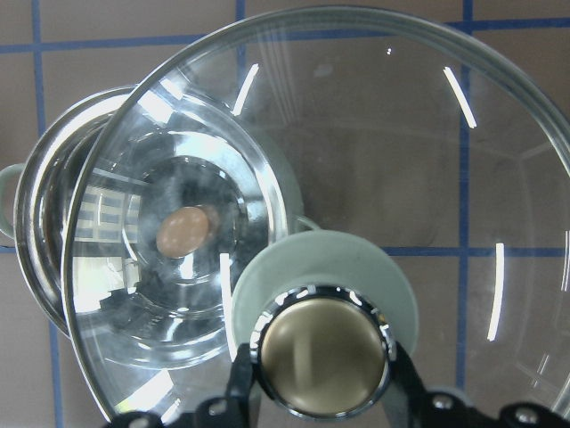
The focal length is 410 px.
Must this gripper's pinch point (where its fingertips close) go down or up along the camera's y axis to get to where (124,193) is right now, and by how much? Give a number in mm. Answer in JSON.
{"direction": "up", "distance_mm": 69}

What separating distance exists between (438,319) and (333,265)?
35.1 cm

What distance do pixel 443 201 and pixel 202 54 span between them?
33.4cm

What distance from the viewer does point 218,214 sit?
0.28 meters

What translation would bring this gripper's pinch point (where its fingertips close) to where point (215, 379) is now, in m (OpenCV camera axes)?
(-0.057, 0.044, 0.094)

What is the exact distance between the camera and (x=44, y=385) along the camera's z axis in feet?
1.68

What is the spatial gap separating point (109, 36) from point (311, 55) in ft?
0.79

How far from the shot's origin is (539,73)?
424 mm

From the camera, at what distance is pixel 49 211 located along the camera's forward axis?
367 mm

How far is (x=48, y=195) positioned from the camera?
1.195 feet

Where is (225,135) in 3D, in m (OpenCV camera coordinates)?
(-0.038, -0.044, 0.243)

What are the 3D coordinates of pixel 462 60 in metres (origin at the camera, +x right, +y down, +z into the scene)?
(0.075, -0.065, 0.178)

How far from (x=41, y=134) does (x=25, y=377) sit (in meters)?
0.30

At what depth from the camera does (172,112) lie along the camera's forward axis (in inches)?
8.21

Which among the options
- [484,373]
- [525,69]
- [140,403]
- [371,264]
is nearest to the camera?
[371,264]

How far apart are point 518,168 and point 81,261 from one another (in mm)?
419

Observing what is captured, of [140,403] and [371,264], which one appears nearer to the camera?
[371,264]

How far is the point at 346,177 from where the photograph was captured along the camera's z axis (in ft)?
1.48

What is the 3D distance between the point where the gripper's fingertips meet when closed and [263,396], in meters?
0.04

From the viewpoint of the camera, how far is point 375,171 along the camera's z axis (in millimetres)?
449

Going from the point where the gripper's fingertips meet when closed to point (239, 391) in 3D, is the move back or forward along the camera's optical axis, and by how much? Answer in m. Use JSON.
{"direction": "back", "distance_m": 0.039}

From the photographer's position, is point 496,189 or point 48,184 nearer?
point 48,184

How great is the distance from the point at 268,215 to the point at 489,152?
28.0cm

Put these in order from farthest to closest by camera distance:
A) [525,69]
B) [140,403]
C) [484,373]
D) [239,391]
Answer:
[484,373] → [525,69] → [140,403] → [239,391]

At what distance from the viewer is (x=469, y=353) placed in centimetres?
45.3

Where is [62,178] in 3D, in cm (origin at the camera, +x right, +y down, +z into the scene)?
(-20.4, -2.9, 36.8)
